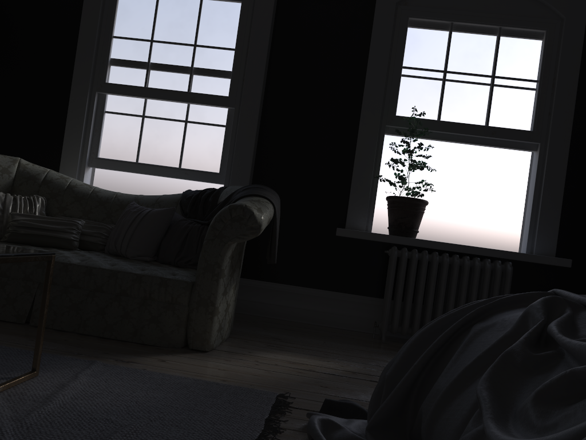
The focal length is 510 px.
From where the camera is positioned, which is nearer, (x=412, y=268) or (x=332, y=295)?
(x=412, y=268)

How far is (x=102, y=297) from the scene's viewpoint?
10.5 ft

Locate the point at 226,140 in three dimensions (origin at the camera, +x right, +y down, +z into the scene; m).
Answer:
(-0.63, -0.85, 4.80)

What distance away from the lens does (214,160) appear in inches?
190

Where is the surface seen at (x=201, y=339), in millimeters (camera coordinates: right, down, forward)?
(-566, 673, 3129)

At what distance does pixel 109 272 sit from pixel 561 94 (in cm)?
401

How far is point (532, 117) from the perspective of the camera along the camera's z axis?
4.53 m

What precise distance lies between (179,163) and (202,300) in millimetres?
2095

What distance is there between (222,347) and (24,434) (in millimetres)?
1692

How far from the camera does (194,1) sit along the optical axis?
190 inches

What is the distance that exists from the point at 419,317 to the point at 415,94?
200 centimetres

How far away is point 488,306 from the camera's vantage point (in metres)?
1.98

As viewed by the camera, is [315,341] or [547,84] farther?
[547,84]

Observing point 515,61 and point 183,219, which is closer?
point 183,219

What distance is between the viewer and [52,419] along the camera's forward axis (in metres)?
1.84

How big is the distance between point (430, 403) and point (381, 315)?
276 cm

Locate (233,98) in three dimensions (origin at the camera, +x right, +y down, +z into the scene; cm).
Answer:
(-55, -123, 475)

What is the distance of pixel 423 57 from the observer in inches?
182

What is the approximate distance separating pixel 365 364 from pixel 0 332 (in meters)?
2.26

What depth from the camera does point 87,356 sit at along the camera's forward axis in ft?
8.93

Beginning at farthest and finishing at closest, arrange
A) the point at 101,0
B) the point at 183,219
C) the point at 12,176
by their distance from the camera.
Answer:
the point at 101,0 > the point at 12,176 > the point at 183,219

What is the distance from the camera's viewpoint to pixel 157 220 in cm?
381

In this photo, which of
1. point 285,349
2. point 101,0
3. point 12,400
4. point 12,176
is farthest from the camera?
point 101,0
